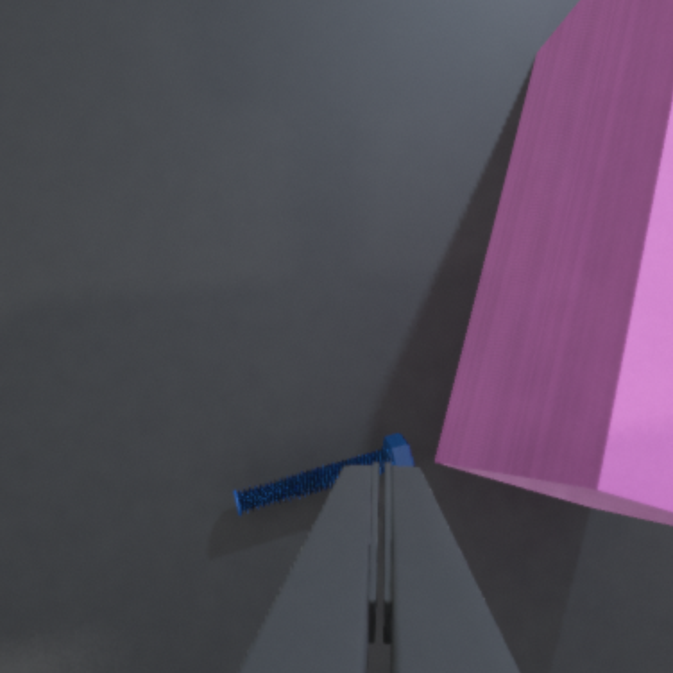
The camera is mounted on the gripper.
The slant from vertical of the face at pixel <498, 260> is 0 degrees.
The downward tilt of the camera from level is 77 degrees.
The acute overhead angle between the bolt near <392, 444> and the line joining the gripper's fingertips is 15 degrees.
